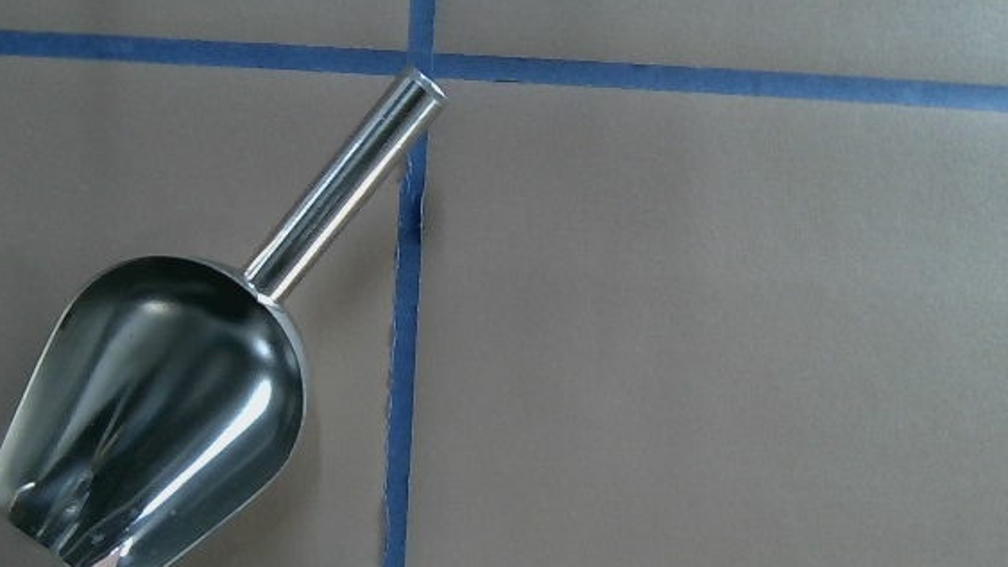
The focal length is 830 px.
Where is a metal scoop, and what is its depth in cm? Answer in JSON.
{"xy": [158, 417], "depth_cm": 31.2}
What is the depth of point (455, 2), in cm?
33.3
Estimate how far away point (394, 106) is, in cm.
28.1
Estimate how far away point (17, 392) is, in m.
0.341
